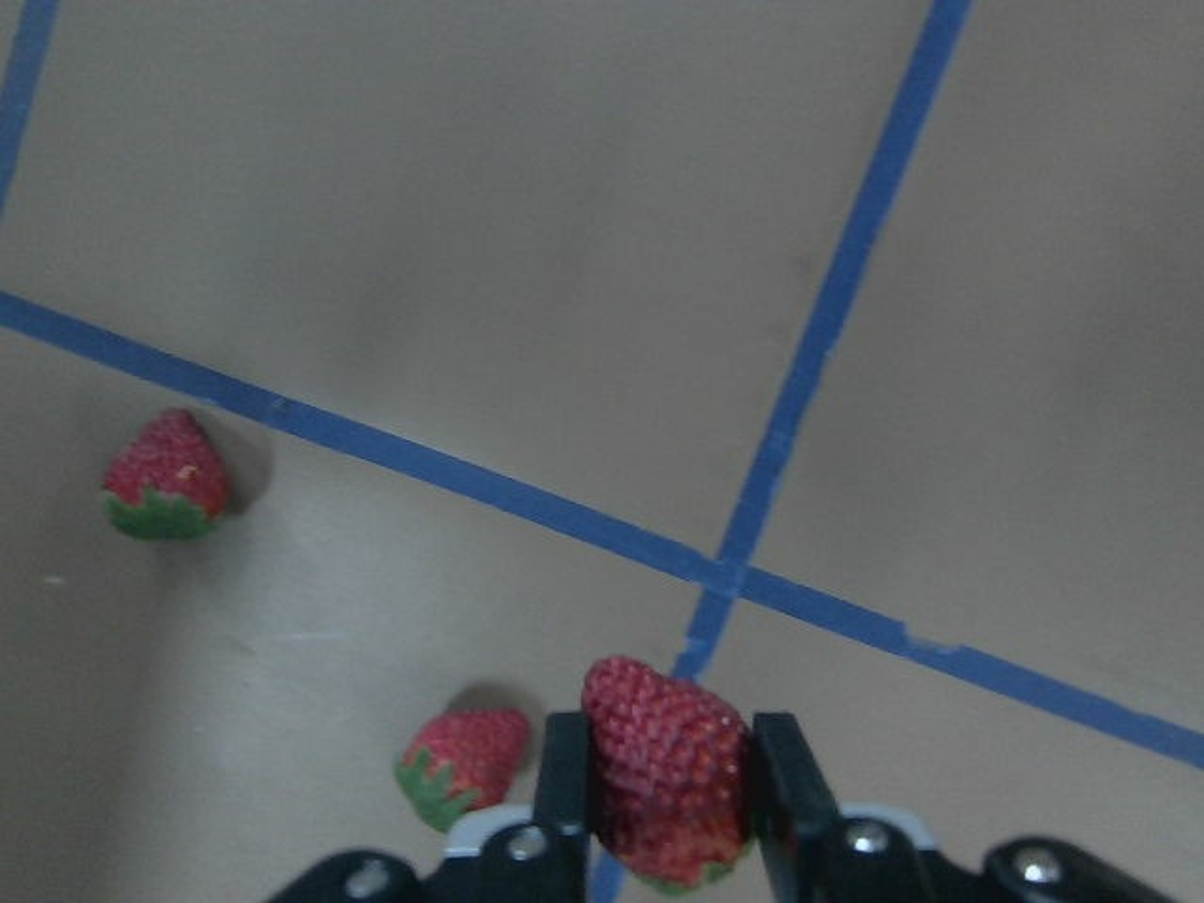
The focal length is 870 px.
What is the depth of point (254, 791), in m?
0.267
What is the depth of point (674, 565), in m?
0.253
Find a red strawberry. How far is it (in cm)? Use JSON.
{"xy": [670, 744], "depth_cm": 13.5}
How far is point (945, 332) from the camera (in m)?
0.242
